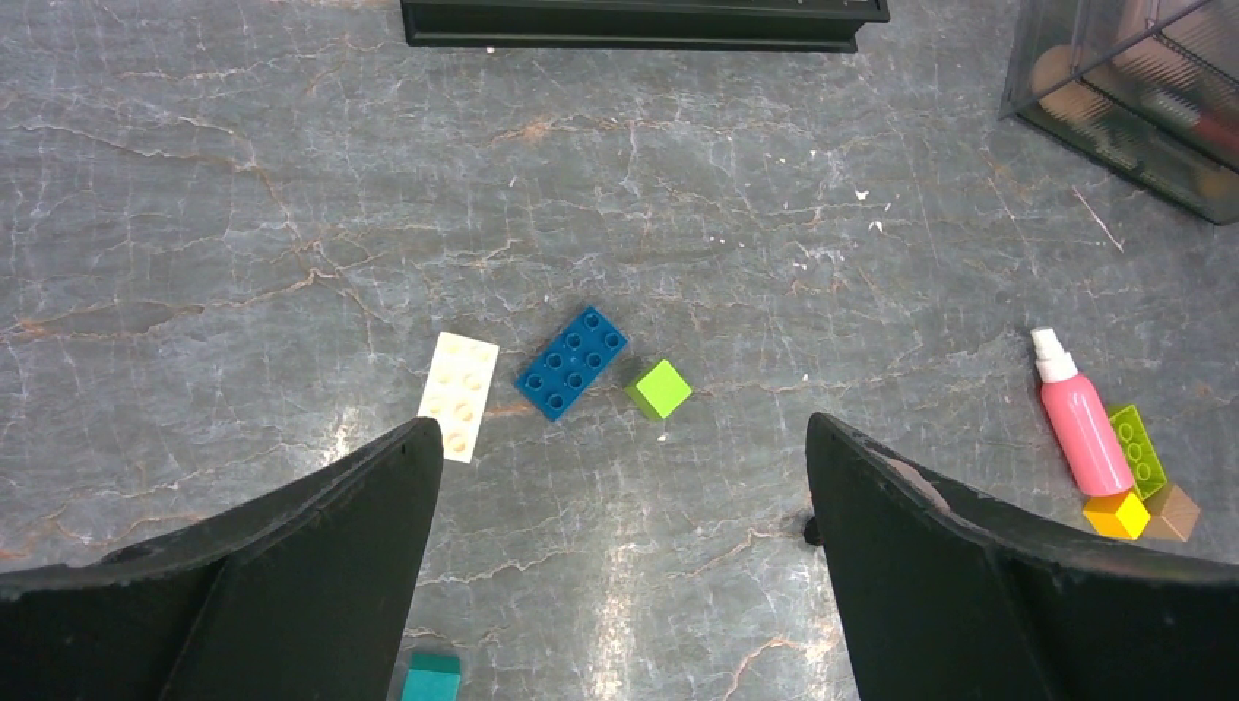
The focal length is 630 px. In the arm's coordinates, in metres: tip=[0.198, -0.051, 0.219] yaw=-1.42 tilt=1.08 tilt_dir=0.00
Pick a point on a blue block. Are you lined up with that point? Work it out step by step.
Blue block: at (591, 342)
Spot straight below the gripper: (515, 452)
Gap right in the picture ~ 0.040 m
Gap up in the picture ~ 0.063 m
Picture right, in the arm's axes = (cos(yaw), sin(yaw)) = (cos(-1.42), sin(-1.42)) = (0.150, -0.989)
Picture up, in the arm's axes = (-sin(yaw), cos(yaw)) = (0.989, 0.150)
Move = gap right * picture right + gap up * picture up = 0.040 * (0.150, -0.989) + 0.063 * (0.989, 0.150) = (0.068, -0.030) m
Goal = tip + move = (0.198, -0.051) + (0.068, -0.030) = (0.266, -0.081) m
Length of the move = sqrt(0.068**2 + (-0.030)**2) = 0.074 m
Lined up (within 0.02 m)? 0.074 >= 0.02, so no
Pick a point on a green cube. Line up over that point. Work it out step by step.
Green cube: at (659, 390)
Spot straight below the gripper: (515, 452)
Gap right in the picture ~ 0.076 m
Gap up in the picture ~ 0.034 m
Picture right, in the arm's axes = (cos(yaw), sin(yaw)) = (cos(-1.42), sin(-1.42)) = (0.150, -0.989)
Picture up, in the arm's axes = (-sin(yaw), cos(yaw)) = (0.989, 0.150)
Move = gap right * picture right + gap up * picture up = 0.076 * (0.150, -0.989) + 0.034 * (0.989, 0.150) = (0.045, -0.070) m
Goal = tip + move = (0.198, -0.051) + (0.045, -0.070) = (0.243, -0.121) m
Length of the move = sqrt(0.045**2 + (-0.070)**2) = 0.083 m
Lined up to begin with (within 0.02 m)? 0.083 >= 0.02, so no
